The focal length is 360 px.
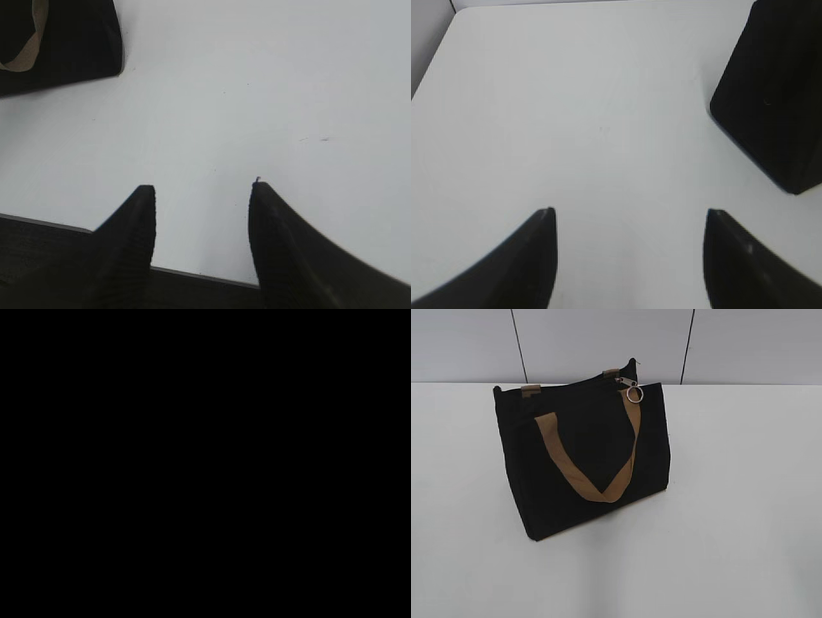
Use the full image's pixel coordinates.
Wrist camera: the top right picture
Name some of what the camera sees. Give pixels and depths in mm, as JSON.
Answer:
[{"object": "bag", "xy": [792, 84], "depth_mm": 372}]

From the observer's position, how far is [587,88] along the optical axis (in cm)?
54.5

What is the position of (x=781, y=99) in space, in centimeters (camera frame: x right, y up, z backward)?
(17.7, 5.9, -38.9)

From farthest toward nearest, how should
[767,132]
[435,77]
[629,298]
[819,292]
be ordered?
[435,77]
[767,132]
[629,298]
[819,292]

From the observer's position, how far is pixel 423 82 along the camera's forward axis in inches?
22.59

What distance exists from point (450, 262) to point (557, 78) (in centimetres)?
30.2

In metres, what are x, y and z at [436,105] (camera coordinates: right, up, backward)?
(-0.264, 0.072, -0.539)

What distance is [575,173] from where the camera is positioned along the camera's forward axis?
44.8 cm

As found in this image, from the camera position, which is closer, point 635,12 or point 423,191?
point 423,191

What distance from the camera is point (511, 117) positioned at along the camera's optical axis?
1.689 feet

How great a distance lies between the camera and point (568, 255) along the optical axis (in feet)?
1.261

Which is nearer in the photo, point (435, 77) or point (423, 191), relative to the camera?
point (423, 191)

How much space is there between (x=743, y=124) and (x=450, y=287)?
42.0 centimetres

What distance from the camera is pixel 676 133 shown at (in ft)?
1.577

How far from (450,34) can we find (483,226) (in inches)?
16.28

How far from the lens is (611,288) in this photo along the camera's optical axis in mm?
361

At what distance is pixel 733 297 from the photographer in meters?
0.093

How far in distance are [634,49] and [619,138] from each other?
19.9 centimetres
